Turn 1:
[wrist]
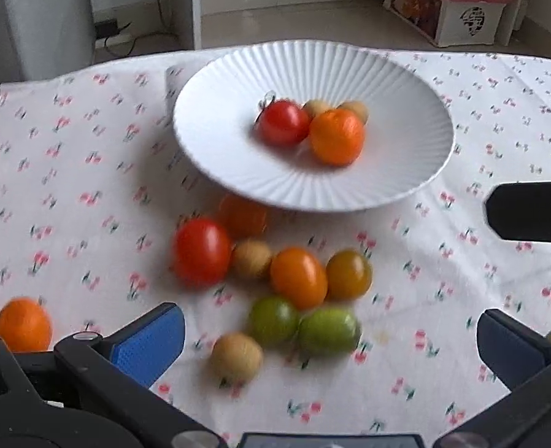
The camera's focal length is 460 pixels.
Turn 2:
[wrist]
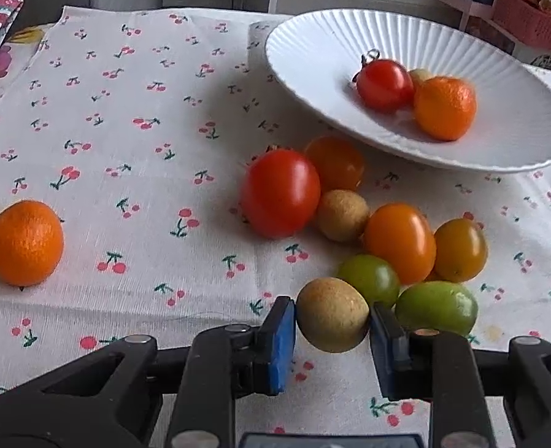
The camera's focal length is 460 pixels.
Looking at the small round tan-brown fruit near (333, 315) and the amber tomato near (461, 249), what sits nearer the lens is the small round tan-brown fruit.
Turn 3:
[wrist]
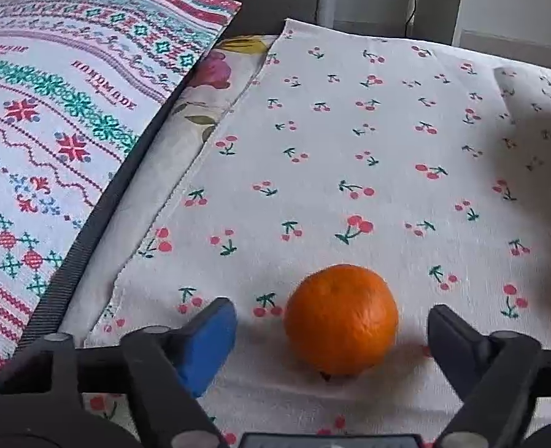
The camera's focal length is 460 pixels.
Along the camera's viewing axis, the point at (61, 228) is 15.4cm out.
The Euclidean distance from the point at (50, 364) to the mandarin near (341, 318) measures 8.6cm.
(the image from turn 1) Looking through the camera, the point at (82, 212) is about 32.1cm away.
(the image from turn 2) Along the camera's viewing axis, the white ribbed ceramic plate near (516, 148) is 25.0cm out.
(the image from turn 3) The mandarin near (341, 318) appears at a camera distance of 13.8cm.
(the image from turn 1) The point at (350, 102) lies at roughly 36.0cm from the camera.
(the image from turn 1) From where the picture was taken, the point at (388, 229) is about 31.2cm away.
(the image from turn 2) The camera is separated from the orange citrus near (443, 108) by 26.5cm.
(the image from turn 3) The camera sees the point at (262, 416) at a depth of 14.1cm.
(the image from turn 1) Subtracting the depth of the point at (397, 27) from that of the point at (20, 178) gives -96.1cm.
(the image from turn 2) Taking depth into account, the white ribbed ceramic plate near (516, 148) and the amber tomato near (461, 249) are 9.9cm apart.
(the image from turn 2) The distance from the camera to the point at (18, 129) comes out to 26.2cm.
